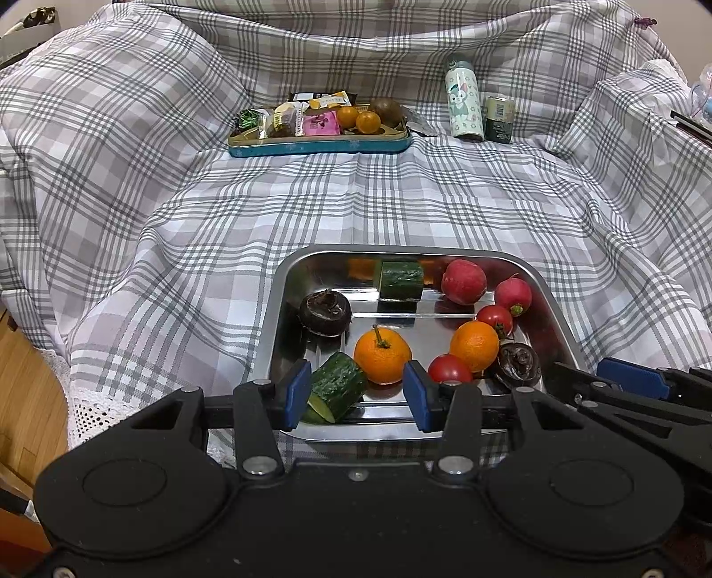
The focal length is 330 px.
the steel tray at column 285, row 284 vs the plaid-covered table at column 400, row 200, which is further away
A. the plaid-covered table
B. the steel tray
A
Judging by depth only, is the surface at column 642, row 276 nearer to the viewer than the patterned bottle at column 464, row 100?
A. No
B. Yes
B
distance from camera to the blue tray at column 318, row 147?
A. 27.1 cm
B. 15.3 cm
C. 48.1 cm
C
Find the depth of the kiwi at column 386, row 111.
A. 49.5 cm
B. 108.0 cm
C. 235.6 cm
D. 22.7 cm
A
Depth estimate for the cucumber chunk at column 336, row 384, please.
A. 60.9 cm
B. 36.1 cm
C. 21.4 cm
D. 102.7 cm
C
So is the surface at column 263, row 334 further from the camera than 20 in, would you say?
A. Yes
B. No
B
